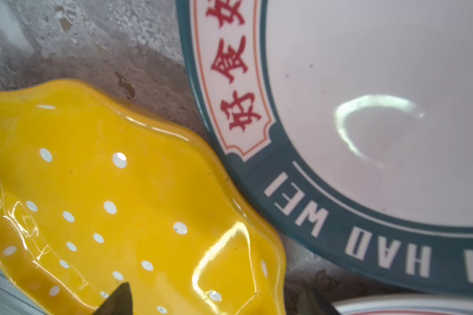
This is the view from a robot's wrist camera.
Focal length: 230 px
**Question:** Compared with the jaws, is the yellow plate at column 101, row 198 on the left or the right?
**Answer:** left

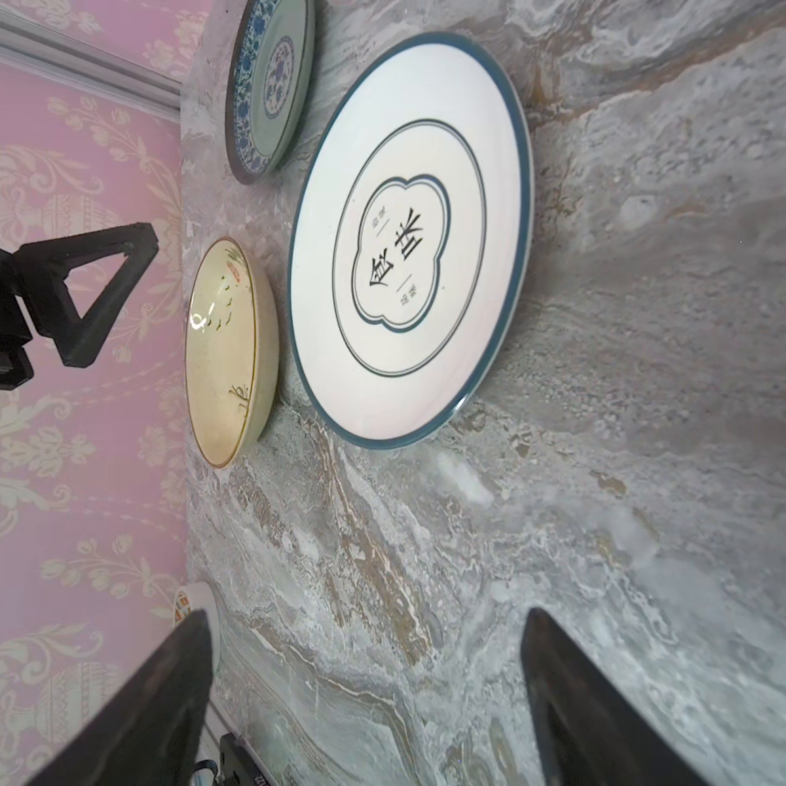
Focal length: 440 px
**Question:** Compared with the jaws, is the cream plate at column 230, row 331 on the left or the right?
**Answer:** left

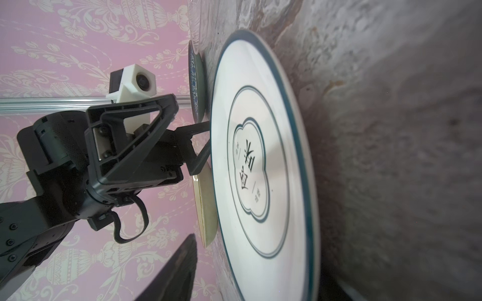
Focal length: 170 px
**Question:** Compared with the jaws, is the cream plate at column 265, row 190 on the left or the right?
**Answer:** right

